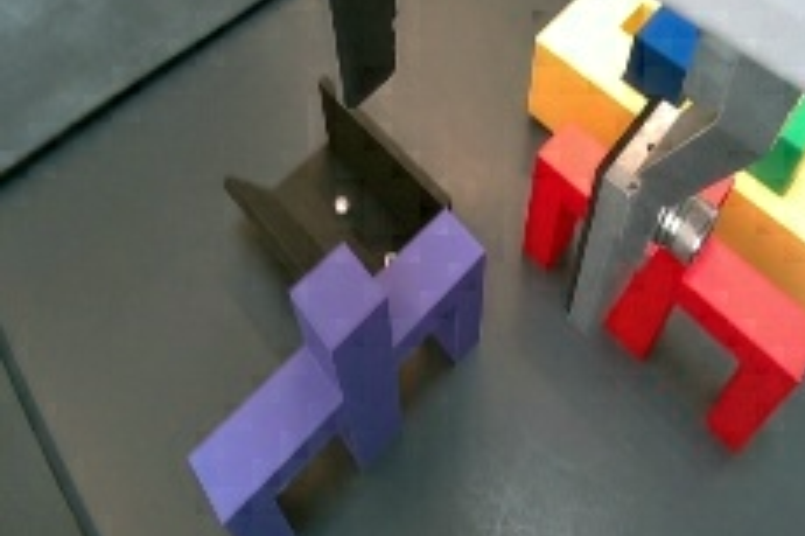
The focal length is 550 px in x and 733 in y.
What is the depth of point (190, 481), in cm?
30.1
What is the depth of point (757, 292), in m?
0.27
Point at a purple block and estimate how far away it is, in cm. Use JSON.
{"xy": [344, 376], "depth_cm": 23.8}
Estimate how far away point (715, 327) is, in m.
0.27
